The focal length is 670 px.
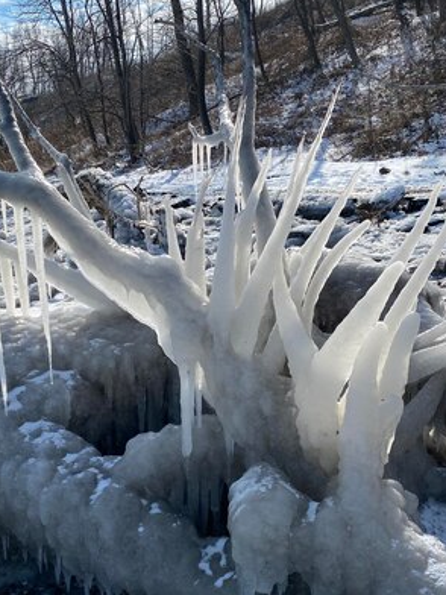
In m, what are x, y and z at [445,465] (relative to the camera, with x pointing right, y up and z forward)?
(1.40, -1.06, 4.16)

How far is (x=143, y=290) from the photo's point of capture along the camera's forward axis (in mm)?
3033

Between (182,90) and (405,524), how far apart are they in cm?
3134

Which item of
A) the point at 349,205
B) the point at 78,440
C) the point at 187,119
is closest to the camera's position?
the point at 78,440

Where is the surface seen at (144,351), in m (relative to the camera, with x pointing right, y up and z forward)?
(-0.47, -0.32, 3.94)

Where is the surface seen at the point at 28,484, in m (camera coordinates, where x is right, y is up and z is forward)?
(-0.96, -0.92, 3.19)

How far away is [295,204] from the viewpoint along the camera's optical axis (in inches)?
124

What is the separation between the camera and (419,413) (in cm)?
367

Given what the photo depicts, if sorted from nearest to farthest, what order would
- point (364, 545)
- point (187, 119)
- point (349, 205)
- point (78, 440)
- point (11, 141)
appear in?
1. point (364, 545)
2. point (78, 440)
3. point (11, 141)
4. point (349, 205)
5. point (187, 119)

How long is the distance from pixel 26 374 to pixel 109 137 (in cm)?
2344

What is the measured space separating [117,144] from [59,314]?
68.3 ft

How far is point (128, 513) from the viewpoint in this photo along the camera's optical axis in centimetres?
304

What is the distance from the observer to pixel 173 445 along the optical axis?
3.17 meters

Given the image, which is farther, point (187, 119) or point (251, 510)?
point (187, 119)

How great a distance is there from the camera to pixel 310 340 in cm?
299

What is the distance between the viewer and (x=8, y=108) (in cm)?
581

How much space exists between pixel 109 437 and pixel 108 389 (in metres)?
0.31

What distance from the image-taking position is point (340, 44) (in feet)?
86.7

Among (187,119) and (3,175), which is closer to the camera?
(3,175)

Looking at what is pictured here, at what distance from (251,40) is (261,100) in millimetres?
19519

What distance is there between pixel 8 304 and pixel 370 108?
53.0ft

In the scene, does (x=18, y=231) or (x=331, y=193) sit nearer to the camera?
(x=18, y=231)

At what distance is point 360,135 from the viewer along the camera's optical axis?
1706cm
